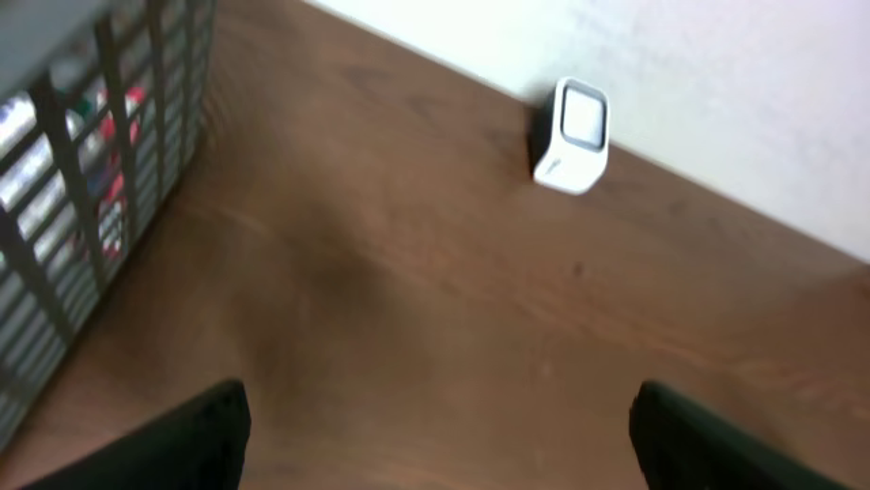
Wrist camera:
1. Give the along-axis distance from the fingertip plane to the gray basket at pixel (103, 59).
11.1 cm.
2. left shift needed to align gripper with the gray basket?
Yes.
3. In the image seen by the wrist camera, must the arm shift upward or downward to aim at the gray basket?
Up.
